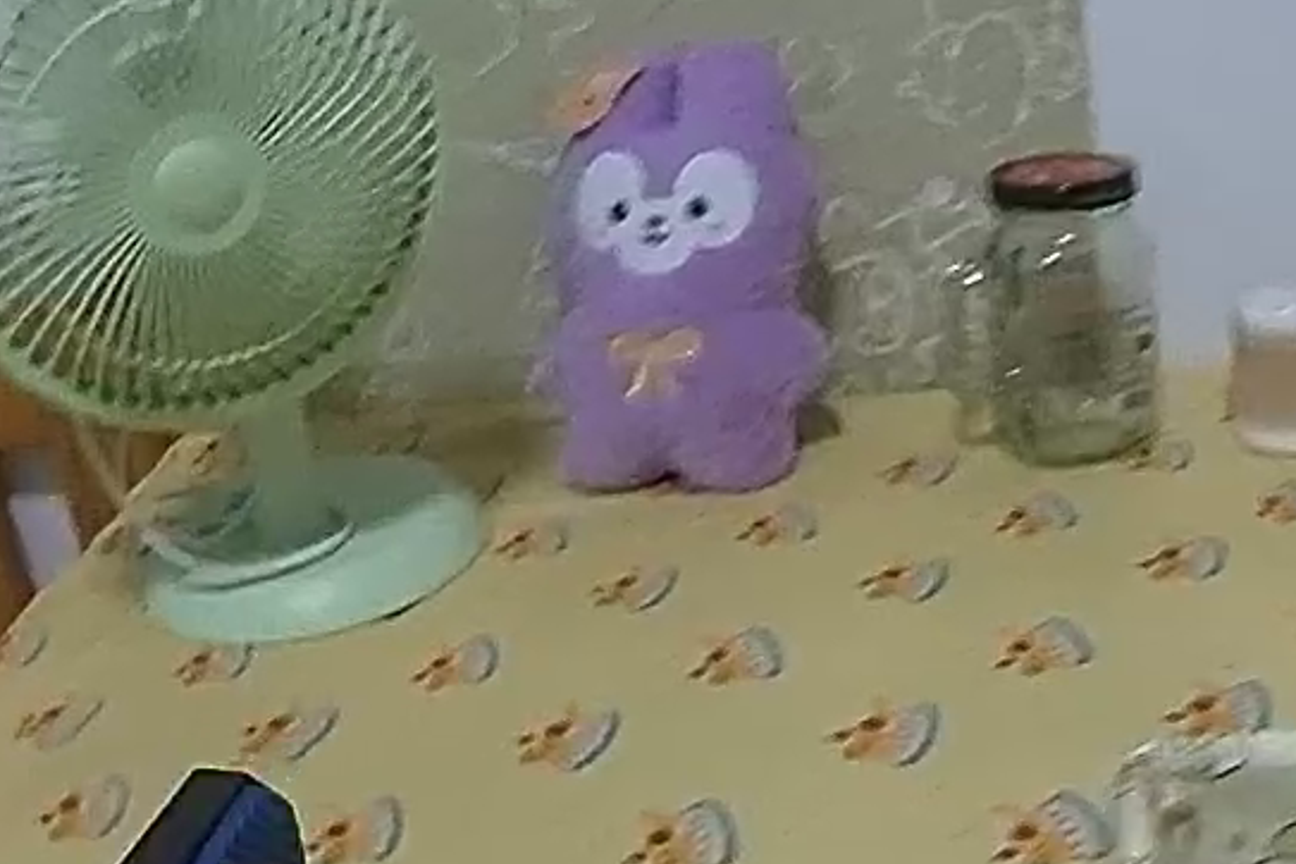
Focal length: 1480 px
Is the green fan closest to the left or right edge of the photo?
left
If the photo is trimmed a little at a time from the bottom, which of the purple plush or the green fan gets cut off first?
the purple plush
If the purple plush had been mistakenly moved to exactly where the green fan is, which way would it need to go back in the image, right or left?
right
